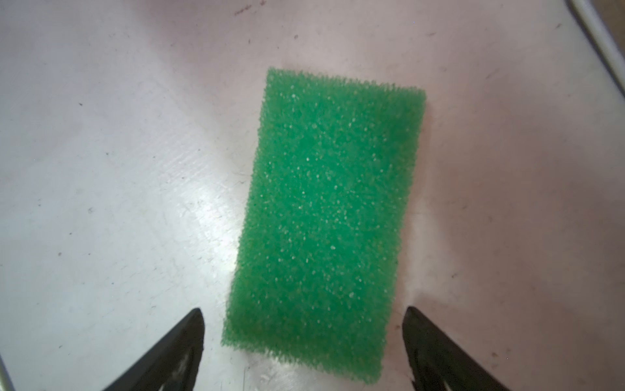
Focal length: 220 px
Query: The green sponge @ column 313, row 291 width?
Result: 3.1 in
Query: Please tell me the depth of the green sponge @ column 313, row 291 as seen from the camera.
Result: 4.3 in
